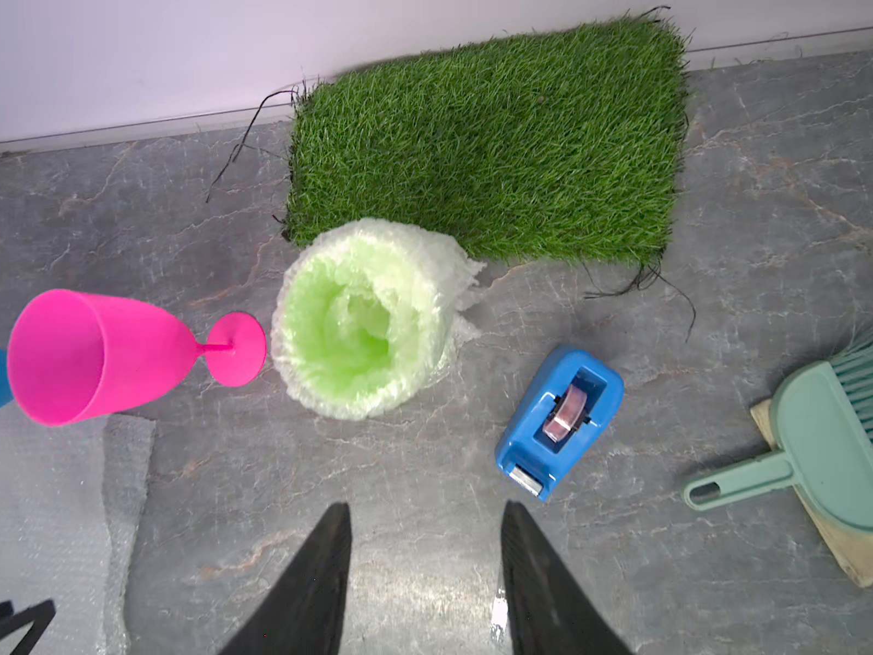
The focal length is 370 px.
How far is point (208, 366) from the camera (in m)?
0.403
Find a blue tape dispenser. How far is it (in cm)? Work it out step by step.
Location: (574, 397)
Edge pixels: (512, 478), (599, 361)
Span in pixels = √((599 - 512)² + (478 - 361)²) = 146 px
True span ≈ 10.9 cm
Distance = focal length · true span / span in pixels = 370 · 10.9 / 146 = 27.6 cm
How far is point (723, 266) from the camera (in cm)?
31.3
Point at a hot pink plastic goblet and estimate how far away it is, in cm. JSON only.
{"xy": [130, 356], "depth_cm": 24.9}
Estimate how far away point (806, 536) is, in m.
0.285
